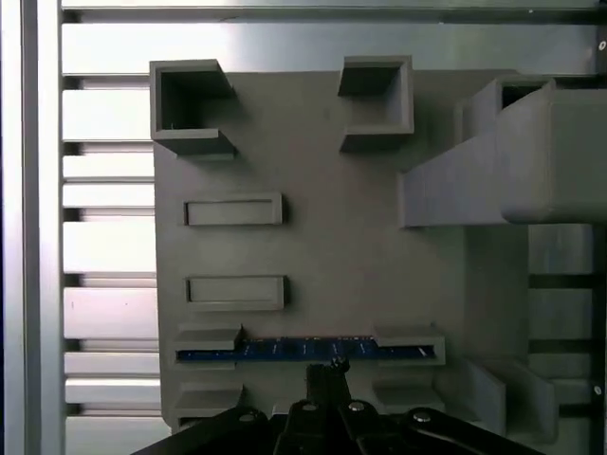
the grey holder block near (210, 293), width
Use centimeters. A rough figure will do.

2

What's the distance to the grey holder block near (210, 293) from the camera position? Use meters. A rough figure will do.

0.21

